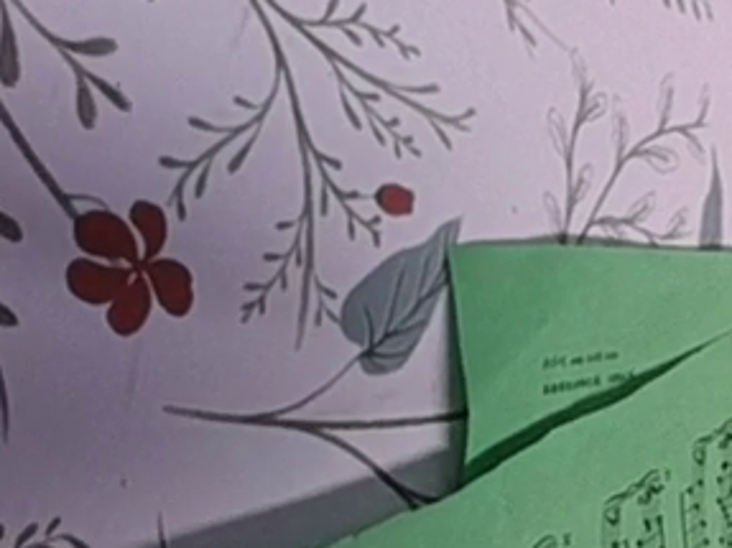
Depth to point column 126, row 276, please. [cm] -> about 12 cm
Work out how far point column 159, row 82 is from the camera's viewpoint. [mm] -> about 119 mm
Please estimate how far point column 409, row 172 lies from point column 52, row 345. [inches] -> about 3 in
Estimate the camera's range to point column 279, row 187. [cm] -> about 13 cm
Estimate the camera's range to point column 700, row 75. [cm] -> about 22 cm
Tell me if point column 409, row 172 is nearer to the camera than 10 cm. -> nope
